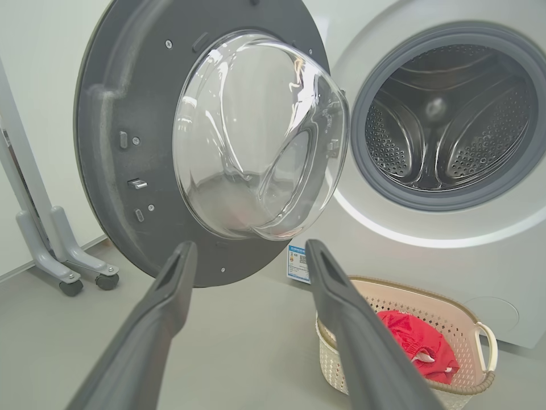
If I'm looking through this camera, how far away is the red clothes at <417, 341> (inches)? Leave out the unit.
21.1

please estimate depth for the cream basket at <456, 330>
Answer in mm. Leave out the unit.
561

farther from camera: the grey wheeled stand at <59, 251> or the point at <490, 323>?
grey wheeled stand at <59, 251>

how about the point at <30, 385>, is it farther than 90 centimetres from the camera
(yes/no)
No

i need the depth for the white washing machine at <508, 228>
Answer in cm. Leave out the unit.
53.4

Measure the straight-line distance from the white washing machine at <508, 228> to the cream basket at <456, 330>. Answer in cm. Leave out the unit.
21.6

